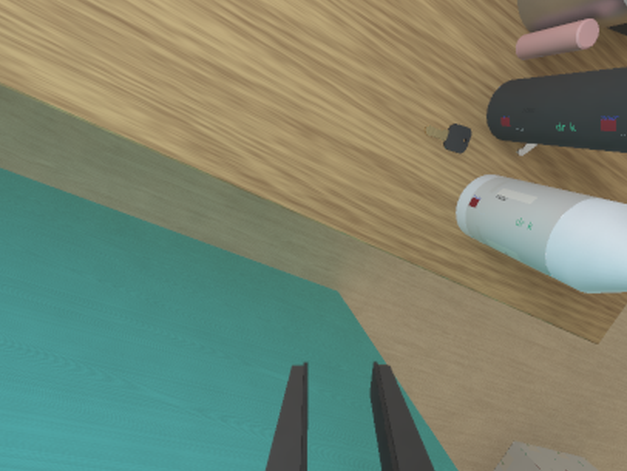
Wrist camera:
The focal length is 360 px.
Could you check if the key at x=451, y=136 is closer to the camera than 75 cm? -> yes
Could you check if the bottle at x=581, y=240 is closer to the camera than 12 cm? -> no
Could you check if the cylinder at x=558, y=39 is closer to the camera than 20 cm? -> no
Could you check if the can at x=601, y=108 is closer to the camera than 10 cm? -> no
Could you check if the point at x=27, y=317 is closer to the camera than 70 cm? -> yes
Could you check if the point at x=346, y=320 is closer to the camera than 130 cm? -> yes
